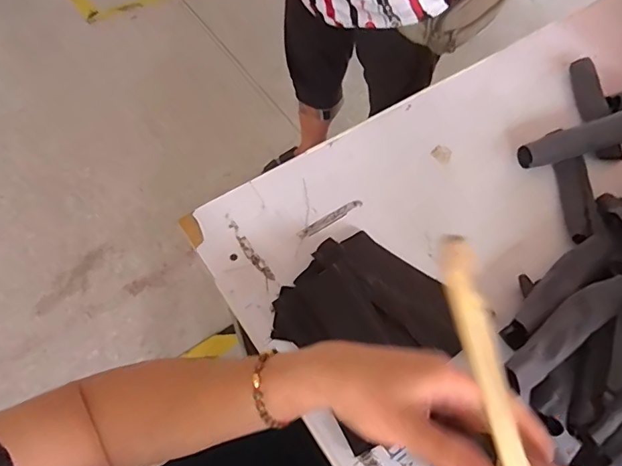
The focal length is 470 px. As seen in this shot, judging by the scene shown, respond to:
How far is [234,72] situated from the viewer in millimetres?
2044

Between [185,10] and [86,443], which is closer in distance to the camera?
[86,443]

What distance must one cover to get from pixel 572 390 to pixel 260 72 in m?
1.88

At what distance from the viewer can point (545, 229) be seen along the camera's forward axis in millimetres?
501

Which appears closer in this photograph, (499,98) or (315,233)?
(315,233)

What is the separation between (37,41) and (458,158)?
1959 mm

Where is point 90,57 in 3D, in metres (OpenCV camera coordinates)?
(-0.913, -0.731, 1.986)

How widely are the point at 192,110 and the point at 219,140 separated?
0.589 ft

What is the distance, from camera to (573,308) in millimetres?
406

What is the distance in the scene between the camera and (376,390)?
291mm

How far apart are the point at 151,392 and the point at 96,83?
6.586ft

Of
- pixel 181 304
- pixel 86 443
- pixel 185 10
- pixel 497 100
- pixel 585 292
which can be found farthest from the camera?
pixel 185 10

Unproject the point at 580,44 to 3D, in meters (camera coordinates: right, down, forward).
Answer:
(0.381, -0.267, 0.662)

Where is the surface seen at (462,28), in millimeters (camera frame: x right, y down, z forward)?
(215, -290, 667)

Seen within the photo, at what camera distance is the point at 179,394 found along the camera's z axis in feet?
1.14

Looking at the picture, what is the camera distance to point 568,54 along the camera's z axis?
0.65m

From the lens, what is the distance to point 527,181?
0.53 metres

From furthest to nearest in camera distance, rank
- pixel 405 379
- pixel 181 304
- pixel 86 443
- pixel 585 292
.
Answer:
pixel 181 304
pixel 585 292
pixel 86 443
pixel 405 379

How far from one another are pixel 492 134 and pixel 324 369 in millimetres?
392

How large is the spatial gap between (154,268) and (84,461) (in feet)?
3.38

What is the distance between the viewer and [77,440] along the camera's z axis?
345mm

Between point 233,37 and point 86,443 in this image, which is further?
point 233,37

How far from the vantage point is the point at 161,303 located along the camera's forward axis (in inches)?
50.36
